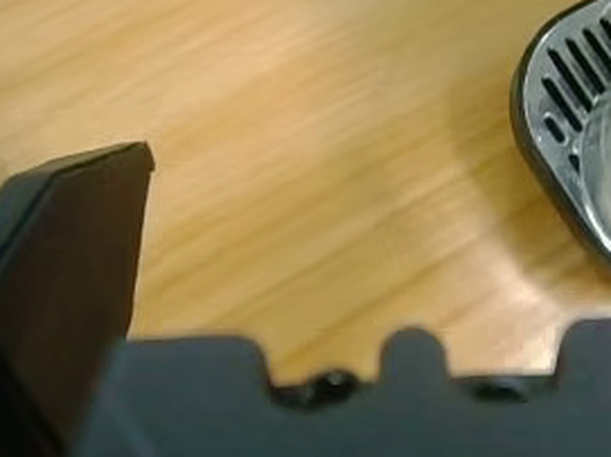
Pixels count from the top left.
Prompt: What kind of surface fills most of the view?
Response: It is a light brown surface with a wood grain.

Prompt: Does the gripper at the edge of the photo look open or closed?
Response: I can't tell from this view

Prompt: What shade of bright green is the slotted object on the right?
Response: It isn't green; it's silvery grey with a dark edge

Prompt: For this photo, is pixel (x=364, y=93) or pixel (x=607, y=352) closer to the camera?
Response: pixel (x=607, y=352)

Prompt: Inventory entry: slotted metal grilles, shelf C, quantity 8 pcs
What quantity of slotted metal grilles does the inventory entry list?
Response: The entry lists 8 pcs of slotted metal grilles.

